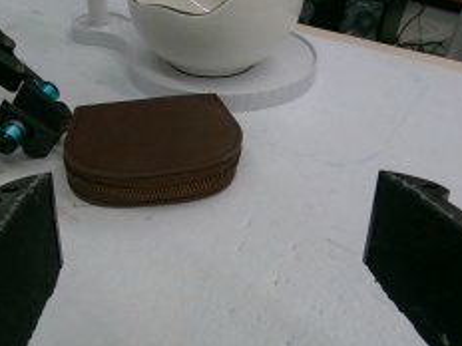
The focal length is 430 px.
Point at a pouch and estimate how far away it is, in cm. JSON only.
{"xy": [152, 148], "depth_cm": 24.7}
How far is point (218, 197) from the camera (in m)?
0.257
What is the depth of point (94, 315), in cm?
19.9
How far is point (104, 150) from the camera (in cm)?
24.7
